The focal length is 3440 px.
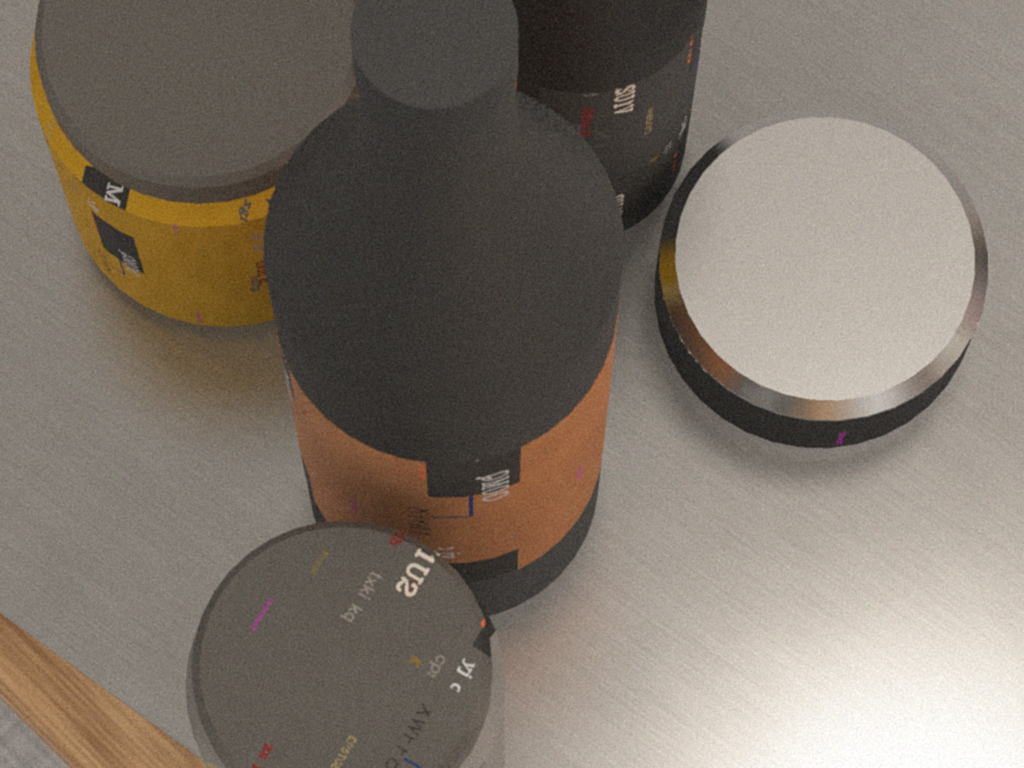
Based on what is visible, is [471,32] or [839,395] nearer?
[471,32]

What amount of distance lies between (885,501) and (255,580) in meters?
0.21

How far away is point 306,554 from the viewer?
753 millimetres

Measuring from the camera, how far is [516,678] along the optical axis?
886mm

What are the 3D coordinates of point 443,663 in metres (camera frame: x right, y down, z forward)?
(-0.015, 0.061, 0.746)

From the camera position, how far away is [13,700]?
886 millimetres

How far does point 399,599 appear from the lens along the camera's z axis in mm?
750

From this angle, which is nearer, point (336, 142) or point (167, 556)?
point (336, 142)

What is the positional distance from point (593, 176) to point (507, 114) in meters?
0.08

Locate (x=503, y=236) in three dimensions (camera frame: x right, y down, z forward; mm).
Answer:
(-2, -29, 677)

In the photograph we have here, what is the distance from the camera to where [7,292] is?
91.6 cm

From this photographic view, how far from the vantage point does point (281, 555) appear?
2.469 ft

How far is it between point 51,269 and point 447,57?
0.33 m

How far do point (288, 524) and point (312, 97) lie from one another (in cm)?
13.1

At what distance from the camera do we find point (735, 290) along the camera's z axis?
88.0cm

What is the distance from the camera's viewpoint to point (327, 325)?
705mm
